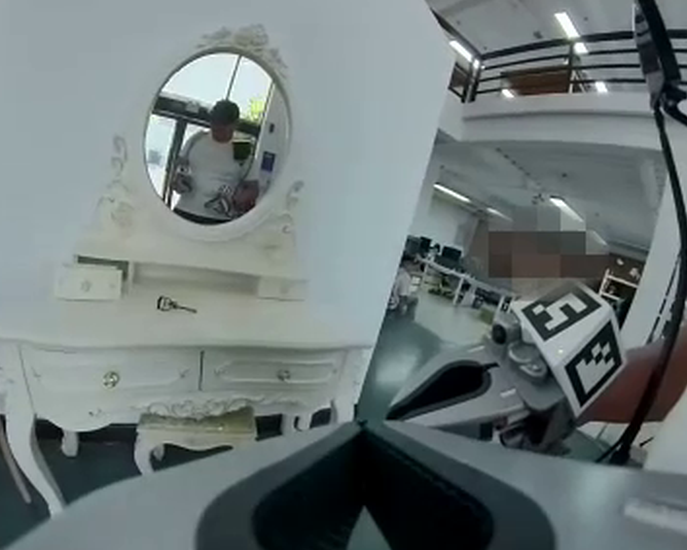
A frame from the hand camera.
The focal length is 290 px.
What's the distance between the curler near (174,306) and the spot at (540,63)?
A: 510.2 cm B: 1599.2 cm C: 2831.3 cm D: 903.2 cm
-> A
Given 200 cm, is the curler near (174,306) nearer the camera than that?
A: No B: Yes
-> B
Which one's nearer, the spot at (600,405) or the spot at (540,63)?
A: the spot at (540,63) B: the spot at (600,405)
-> B
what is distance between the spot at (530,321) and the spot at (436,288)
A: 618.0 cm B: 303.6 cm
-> A
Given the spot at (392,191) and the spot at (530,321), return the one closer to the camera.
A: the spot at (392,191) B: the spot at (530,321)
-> B
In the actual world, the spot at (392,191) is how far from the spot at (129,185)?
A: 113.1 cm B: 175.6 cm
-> A
